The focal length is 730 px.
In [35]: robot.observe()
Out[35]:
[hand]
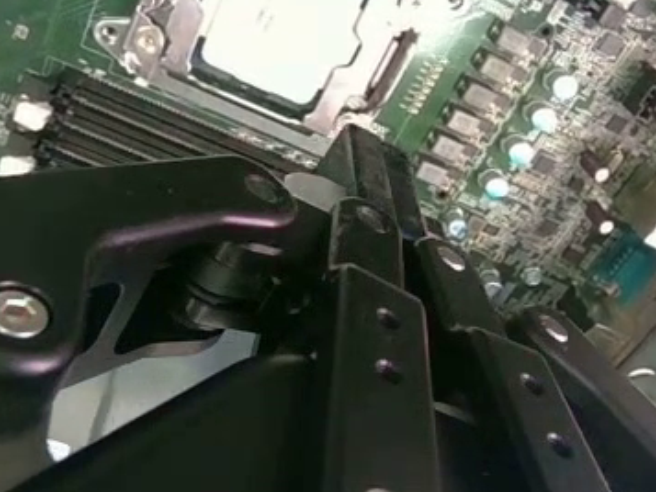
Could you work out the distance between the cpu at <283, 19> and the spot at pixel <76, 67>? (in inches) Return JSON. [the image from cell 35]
{"value_in": 2.8}
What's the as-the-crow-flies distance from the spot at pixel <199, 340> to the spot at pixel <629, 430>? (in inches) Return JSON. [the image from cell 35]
{"value_in": 2.4}
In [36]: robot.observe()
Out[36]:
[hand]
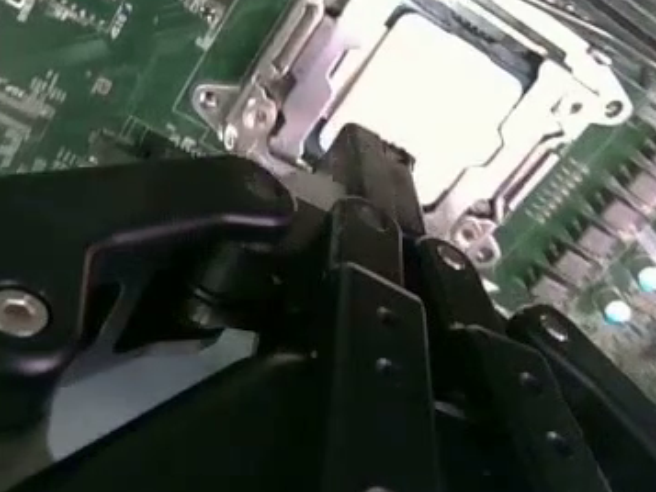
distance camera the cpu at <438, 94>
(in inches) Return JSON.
{"value_in": 7.4}
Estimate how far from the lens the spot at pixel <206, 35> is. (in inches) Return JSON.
{"value_in": 7.3}
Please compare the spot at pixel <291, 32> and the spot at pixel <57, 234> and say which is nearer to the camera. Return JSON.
{"value": "spot at pixel <57, 234>"}
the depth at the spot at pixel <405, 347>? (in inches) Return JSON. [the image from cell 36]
{"value_in": 3.5}
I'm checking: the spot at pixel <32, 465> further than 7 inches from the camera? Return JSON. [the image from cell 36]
{"value": false}
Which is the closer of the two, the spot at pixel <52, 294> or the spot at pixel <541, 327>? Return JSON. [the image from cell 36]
{"value": "spot at pixel <52, 294>"}
